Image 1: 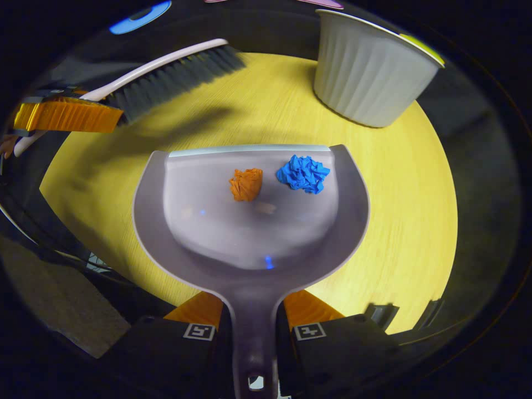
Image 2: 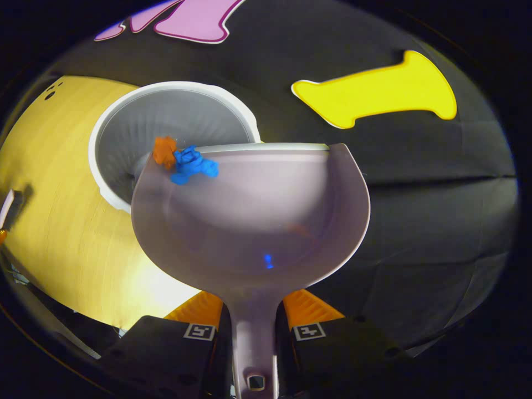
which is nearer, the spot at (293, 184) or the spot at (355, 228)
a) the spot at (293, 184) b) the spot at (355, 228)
b
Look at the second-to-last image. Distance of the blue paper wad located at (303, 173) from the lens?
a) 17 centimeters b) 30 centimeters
a
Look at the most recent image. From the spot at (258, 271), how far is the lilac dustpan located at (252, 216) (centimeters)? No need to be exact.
6 centimeters.
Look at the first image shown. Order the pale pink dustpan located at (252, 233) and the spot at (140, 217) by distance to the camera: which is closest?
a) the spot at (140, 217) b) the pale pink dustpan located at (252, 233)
a
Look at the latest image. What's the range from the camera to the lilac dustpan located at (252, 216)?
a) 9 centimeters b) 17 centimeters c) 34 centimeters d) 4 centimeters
b
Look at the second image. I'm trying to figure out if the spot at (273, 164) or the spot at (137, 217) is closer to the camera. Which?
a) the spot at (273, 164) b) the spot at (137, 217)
b
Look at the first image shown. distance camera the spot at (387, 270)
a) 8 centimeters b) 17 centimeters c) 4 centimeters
b
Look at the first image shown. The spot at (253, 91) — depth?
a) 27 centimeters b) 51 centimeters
a
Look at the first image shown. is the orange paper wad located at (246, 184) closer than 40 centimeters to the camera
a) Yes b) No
a
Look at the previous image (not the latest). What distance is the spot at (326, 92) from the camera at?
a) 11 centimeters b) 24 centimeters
b
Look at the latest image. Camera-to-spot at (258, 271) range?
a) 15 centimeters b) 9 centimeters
a
